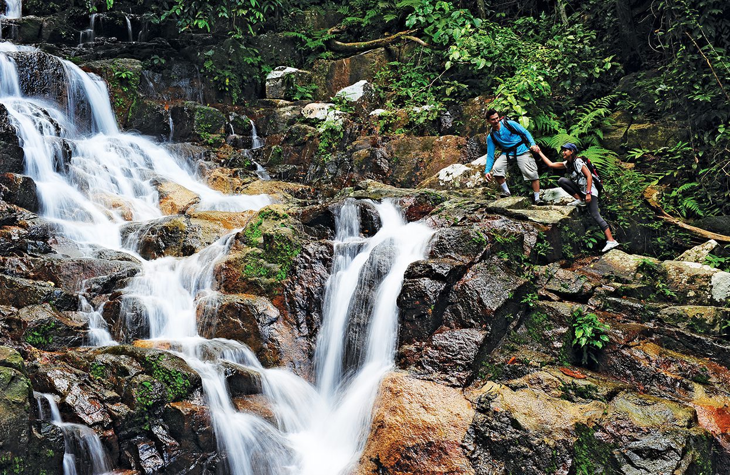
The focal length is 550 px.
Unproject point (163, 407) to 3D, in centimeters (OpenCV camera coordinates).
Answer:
(-200, 169, 542)

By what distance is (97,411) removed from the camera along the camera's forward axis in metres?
5.12

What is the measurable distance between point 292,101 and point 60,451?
11.8 meters

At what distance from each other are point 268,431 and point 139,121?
10051 mm

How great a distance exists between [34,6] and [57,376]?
49.5 feet

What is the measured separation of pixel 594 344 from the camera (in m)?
6.12

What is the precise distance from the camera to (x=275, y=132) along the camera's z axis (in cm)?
1403

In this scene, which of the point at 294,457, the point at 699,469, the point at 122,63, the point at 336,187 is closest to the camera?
the point at 699,469

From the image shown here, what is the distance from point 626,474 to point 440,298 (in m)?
2.61

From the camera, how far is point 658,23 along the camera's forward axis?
38.5ft

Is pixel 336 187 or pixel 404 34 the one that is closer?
pixel 336 187

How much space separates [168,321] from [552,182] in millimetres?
6885

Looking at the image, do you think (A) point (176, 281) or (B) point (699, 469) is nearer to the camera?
(B) point (699, 469)

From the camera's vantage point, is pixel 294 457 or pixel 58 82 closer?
pixel 294 457

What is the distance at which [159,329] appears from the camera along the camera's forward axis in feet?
23.9

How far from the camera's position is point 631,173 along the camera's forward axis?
945 cm

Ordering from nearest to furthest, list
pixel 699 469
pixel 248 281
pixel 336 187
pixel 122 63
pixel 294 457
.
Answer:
pixel 699 469 < pixel 294 457 < pixel 248 281 < pixel 336 187 < pixel 122 63

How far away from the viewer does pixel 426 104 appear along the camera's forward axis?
13172 mm

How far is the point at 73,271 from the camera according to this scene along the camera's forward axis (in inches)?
304

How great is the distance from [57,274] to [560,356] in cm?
674

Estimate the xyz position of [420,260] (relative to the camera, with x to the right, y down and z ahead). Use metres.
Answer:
(0.70, 0.30, 6.97)

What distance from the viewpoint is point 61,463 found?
482 cm

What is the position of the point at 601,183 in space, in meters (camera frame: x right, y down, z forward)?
(3.76, -0.86, 8.69)
